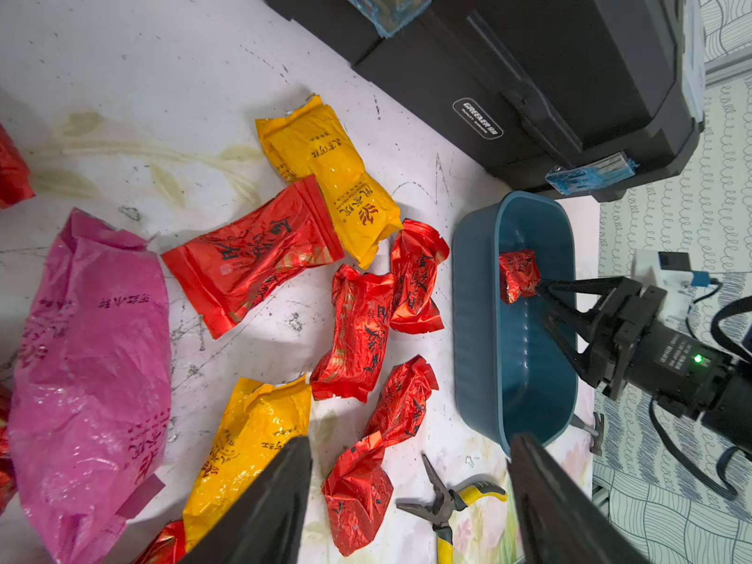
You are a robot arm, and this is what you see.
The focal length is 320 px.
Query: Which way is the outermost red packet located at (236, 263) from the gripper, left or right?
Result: Left
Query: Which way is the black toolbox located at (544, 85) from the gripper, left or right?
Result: Right
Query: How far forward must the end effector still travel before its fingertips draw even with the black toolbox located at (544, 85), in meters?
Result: 0.208 m
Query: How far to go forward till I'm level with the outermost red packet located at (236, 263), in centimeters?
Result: 11.3 cm
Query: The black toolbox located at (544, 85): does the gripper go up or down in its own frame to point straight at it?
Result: Up
